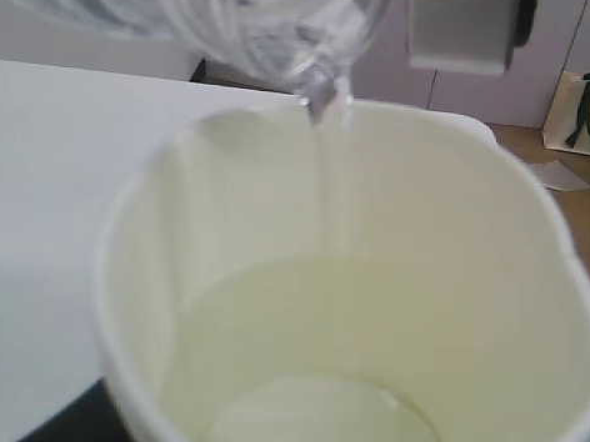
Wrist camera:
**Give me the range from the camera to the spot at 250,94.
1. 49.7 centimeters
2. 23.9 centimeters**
1.

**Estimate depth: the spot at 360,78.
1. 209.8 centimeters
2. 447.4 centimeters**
1.

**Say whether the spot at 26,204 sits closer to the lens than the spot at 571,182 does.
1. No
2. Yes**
2.

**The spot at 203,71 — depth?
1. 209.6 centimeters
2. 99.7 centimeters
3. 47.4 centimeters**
1.

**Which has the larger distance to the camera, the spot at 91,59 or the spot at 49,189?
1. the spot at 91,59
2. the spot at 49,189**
1.

